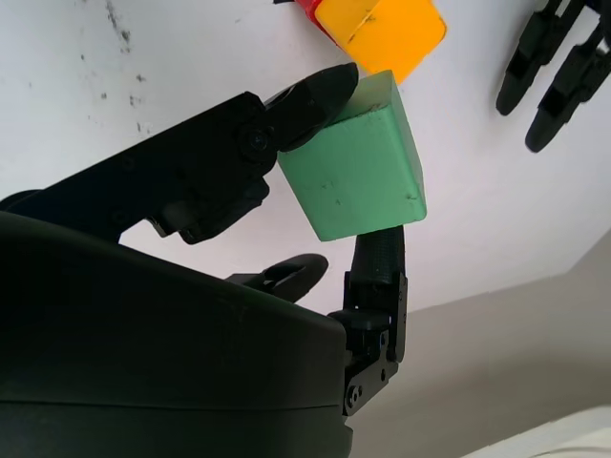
- What's the 3D distance the spot at 589,251 to the spot at 38,117? Say it as you would aloud.
- Ninety-three centimetres
- What's the camera's distance to the spot at 192,58? Say it as you would aloud.
- Twenty-seven centimetres
- Please tell me the depth of the spot at 490,162 as seen from the camera. Say it as you would aloud.
- Forty-six centimetres
